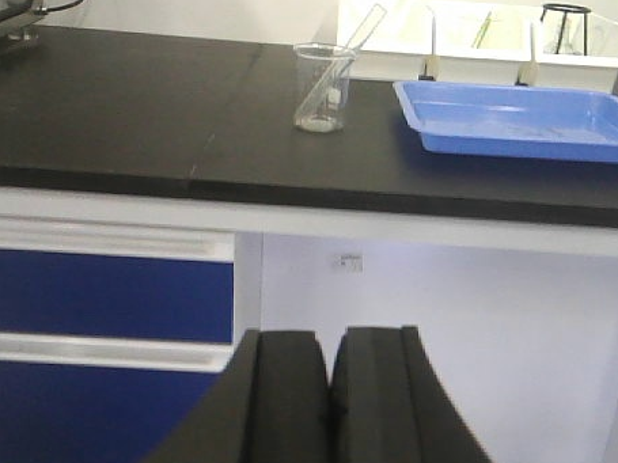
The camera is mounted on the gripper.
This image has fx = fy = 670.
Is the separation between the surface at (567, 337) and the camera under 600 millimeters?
no
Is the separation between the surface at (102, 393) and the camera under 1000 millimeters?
yes
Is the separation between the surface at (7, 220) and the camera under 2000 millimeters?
yes
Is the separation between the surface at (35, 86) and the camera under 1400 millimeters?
yes
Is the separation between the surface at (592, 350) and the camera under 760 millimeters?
no
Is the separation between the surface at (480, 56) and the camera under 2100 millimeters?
yes
